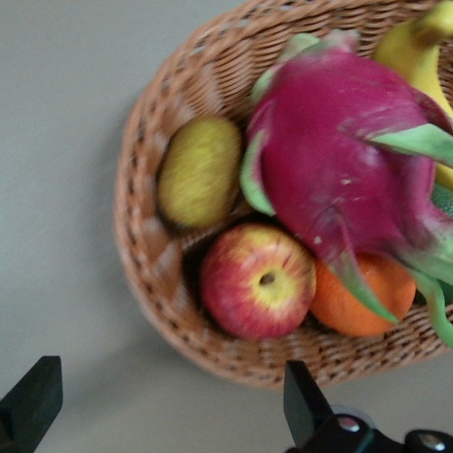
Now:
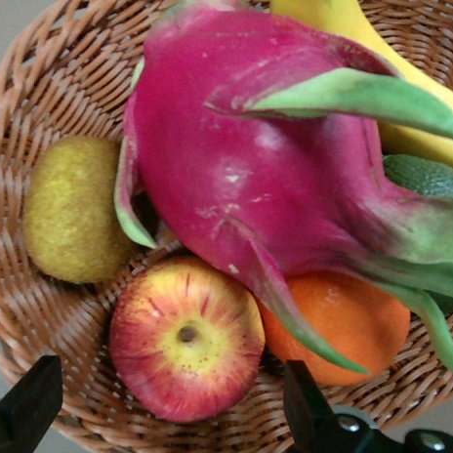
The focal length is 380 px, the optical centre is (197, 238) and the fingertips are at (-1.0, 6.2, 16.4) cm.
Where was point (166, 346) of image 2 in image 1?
[254, 284]
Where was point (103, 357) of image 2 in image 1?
[184, 281]
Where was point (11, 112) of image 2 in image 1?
[176, 90]
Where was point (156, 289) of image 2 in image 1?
[255, 243]
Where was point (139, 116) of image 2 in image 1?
[277, 118]
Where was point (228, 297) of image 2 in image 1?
[302, 258]
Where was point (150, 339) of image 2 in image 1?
[246, 277]
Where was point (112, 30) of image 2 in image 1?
[255, 40]
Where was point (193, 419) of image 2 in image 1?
[258, 338]
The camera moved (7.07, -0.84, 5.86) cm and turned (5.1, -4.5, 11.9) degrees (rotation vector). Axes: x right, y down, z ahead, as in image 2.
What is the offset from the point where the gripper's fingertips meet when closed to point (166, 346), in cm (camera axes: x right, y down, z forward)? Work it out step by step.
Match in image 1: (254, 284)
Lens distortion: small
With the camera's turn undone = (254, 284) rotated by (-5.1, 4.5, -11.9) degrees = (298, 303)
Disparity in x = 298 - 166 = 132 px
Pixels from centre = 298 - 197 = 101 px
Depth = (focal length * move right - pixels from centre * move ahead) / disparity = (380 * 7.07 - 101 * 5.86) / 132 = (2686.6 - 591.86) / 132 = 2094.74 / 132 = 15.9 cm
Right of the camera = (x - centre x) * depth / focal length = (166 - 197) * 15.9 / 380 = -1.3 cm
Down from the camera = (y - centre y) * depth / focal length = (346 - 238) * 15.9 / 380 = 4.5 cm
Offset = (right, down, depth) - fingertips = (-1.3, 4.5, 15.9) - (-1.0, 6.2, 16.4) = (-0.3, -1.7, -0.5) cm
Between the fingers? maybe
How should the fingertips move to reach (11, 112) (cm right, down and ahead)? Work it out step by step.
Match in image 1: (176, 90)
Lens distortion: small
With the camera's turn undone = (176, 90) rotated by (-5.1, 4.5, -11.9) degrees = (180, 132)
Disparity in x = 180 - 11 = 169 px
Pixels from centre = 180 - 197 = -17 px
Depth = (focal length * move right - pixels from centre * move ahead) / disparity = (380 * 7.07 - (-17) * 5.86) / 169 = (2686.6 - (-99.62)) / 169 = 2786.22 / 169 = 16.5 cm
Right of the camera = (x - centre x) * depth / focal length = (11 - 197) * 16.5 / 380 = -8.1 cm
Down from the camera = (y - centre y) * depth / focal length = (112 - 238) * 16.5 / 380 = -5.5 cm
Offset = (right, down, depth) - fingertips = (-8.1, -5.5, 16.5) - (-1.0, 6.2, 16.4) = (-7.1, -11.7, 0.1) cm
Between the fingers? no
